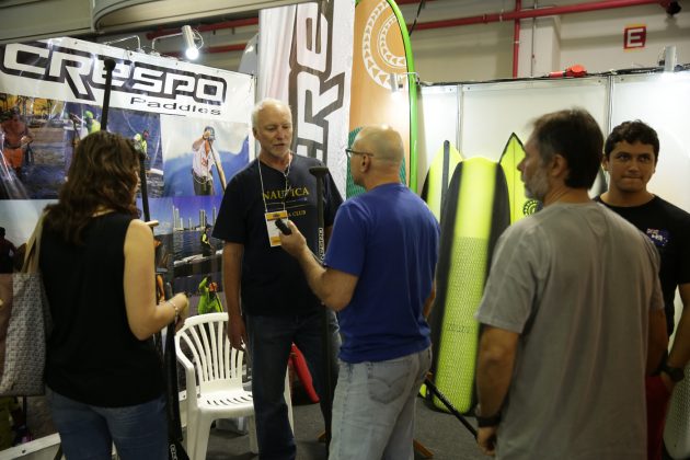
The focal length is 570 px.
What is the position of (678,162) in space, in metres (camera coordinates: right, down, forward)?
(1.76, -0.36, 3.00)

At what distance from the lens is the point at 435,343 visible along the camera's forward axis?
3.29 meters

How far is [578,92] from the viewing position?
326 centimetres

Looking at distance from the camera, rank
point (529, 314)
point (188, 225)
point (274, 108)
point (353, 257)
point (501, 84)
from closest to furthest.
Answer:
point (529, 314)
point (353, 257)
point (274, 108)
point (188, 225)
point (501, 84)

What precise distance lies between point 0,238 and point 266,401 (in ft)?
3.84

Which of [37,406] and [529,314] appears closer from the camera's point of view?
[529,314]

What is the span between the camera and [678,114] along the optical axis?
301 cm

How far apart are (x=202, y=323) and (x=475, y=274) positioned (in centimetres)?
155

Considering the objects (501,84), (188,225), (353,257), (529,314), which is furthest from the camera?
(501,84)

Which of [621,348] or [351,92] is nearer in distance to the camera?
[621,348]

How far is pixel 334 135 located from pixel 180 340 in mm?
1373

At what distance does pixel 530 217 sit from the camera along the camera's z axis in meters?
1.09

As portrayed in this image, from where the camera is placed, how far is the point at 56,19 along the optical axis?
0.61 meters

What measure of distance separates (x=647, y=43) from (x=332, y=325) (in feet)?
12.4

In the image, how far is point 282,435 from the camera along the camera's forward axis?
2.10m

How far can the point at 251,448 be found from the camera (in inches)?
105

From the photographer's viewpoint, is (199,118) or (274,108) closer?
(274,108)

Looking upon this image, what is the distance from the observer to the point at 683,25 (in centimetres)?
425

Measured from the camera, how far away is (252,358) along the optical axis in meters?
2.08

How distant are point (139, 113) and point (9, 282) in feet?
3.77

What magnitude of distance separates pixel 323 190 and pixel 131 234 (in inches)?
35.5

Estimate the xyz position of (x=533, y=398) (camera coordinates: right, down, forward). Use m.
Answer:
(0.36, 0.32, 1.08)

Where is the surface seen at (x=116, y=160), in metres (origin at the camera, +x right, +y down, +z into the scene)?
(-0.55, -0.17, 1.37)
